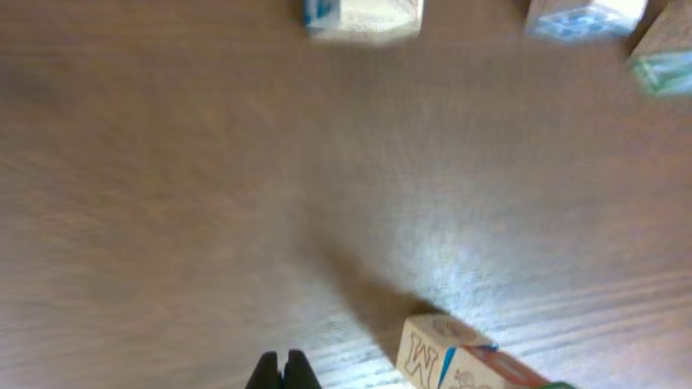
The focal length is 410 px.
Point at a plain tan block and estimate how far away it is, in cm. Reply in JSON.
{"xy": [436, 333], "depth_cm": 18.9}
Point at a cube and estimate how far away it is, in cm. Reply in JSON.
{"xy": [569, 20], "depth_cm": 16.9}
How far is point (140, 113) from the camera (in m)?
0.145
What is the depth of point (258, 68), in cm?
15.4
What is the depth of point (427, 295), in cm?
20.5
